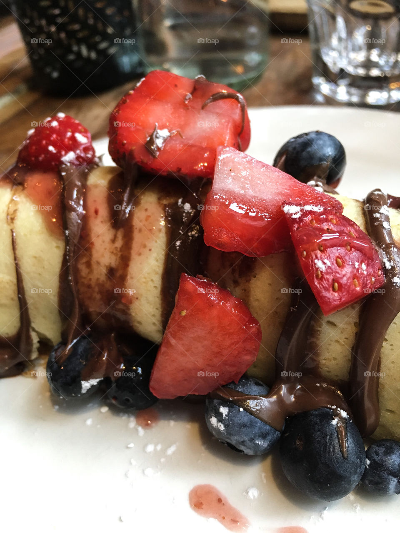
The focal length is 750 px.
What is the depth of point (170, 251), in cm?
14.2
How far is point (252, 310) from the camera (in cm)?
14.1
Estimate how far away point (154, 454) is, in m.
0.14
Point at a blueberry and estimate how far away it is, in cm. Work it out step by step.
Pixel: (321, 456)
Endpoints: (293, 416), (347, 493)
Apparent size = sqrt((347 - 293)^2 + (493 - 416)^2) = 94 px
True size: about 1.6 cm
Depth = focal length * true size / apparent size = 750 * 1.6 / 94 = 12.8 cm
